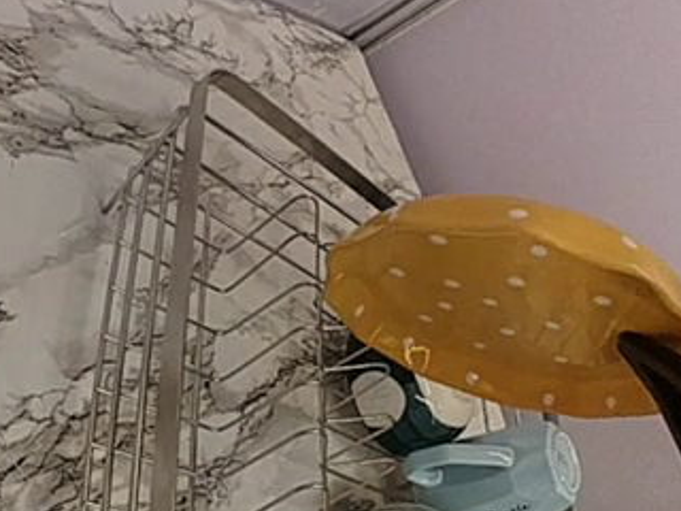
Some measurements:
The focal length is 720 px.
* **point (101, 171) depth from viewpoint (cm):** 43.2
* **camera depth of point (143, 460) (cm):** 36.8
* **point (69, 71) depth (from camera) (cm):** 44.5
